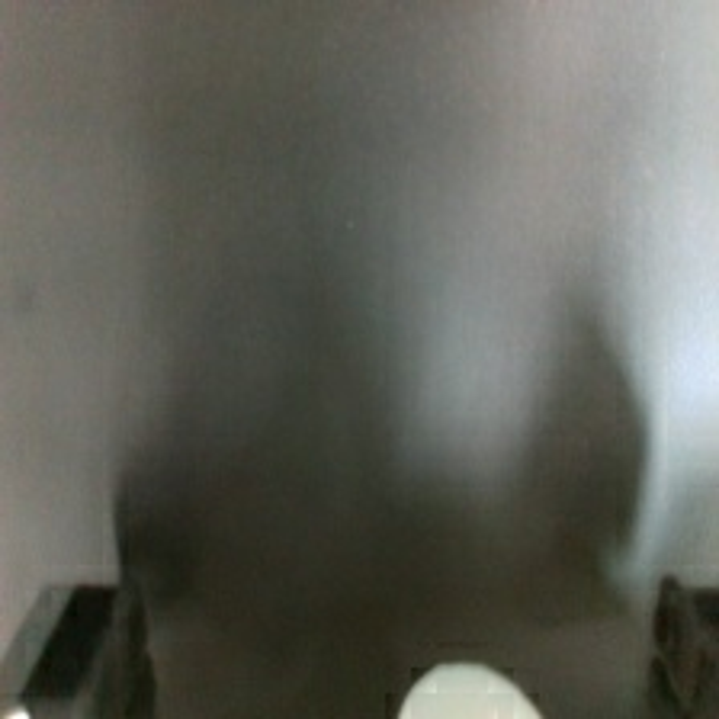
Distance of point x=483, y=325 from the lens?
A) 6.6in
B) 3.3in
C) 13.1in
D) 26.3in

B)

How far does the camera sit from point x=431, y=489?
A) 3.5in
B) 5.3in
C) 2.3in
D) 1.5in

A)

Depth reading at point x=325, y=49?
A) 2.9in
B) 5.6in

A)

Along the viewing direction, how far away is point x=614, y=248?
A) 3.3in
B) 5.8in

A)

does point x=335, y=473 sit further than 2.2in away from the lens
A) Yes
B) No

A)

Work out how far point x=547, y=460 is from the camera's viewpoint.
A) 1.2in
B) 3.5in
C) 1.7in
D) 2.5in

B)

